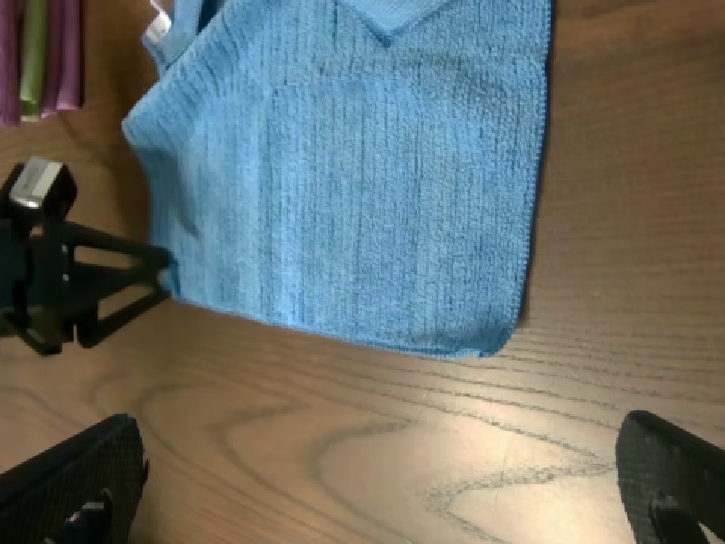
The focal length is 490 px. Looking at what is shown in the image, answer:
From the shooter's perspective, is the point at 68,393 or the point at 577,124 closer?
the point at 577,124

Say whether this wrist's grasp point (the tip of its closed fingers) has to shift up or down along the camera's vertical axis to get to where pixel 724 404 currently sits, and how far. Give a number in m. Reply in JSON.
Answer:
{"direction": "down", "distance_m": 0.019}

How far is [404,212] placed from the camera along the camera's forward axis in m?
0.27

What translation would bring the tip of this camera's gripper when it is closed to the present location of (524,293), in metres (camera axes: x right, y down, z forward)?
(0.077, -0.024, 0.141)

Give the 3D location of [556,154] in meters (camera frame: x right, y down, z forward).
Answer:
(0.089, -0.053, 0.220)

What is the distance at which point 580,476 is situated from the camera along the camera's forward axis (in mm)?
229

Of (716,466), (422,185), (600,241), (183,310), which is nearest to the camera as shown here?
(716,466)

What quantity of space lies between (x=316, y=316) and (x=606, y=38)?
8.38 inches

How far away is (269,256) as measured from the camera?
1.075 feet

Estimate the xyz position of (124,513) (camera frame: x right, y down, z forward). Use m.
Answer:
(-0.045, 0.046, 0.093)

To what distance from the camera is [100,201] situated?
453mm

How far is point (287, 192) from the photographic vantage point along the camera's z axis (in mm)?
313

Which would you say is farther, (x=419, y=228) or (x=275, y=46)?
(x=275, y=46)

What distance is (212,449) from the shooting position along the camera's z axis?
1.297 feet

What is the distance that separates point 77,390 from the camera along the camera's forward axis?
51.9cm

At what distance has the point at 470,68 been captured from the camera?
0.779 feet

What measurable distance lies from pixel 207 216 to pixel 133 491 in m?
0.28

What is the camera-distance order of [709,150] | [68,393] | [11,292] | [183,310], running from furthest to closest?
[68,393] → [183,310] → [11,292] → [709,150]

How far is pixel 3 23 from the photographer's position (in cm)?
40.0

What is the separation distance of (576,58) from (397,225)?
0.12 meters

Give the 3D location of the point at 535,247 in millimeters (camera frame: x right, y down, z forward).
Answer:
(82, -12, 231)

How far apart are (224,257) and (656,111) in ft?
0.90

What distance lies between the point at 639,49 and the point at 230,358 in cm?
31.6

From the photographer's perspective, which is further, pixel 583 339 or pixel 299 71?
pixel 299 71

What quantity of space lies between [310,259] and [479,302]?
0.11 m

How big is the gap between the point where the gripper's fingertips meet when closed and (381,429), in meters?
0.21

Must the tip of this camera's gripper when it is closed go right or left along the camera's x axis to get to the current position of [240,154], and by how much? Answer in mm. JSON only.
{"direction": "left", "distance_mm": 84}
